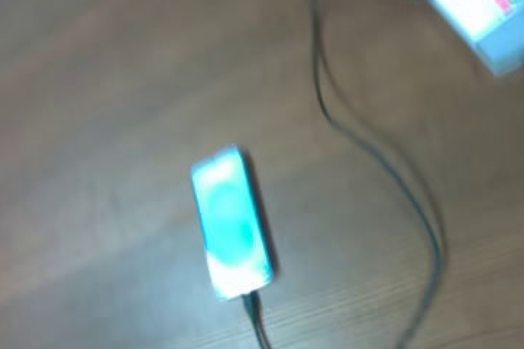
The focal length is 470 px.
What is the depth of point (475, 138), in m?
0.414
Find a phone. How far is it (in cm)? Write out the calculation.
Position in the image: (239, 264)
Opposite edges: (214, 156), (246, 293)
Apparent size = √((246 - 214)² + (293 - 156)²) = 141 px
True size ≈ 15.5 cm
Depth = focal length × true size / apparent size = 470 × 15.5 / 141 = 51.7 cm
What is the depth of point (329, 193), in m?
0.460
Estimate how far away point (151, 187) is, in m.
0.556
